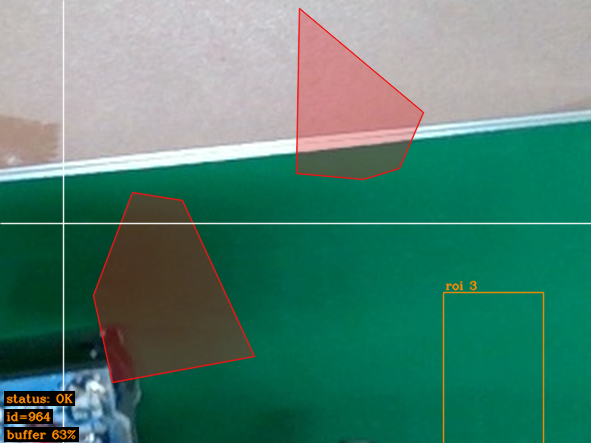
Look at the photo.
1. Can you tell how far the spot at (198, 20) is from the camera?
Roughly 0.230 meters
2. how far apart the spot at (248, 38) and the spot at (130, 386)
Roughly 0.122 meters
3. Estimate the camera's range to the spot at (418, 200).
Roughly 0.175 meters
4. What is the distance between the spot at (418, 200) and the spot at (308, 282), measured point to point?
Roughly 0.030 meters
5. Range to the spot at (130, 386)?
Roughly 0.151 meters
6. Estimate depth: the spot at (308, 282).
Roughly 0.174 meters
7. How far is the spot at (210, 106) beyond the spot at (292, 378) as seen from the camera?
Roughly 0.057 meters
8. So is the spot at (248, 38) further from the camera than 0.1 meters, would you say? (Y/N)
Y
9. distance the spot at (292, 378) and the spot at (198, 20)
Roughly 0.113 meters
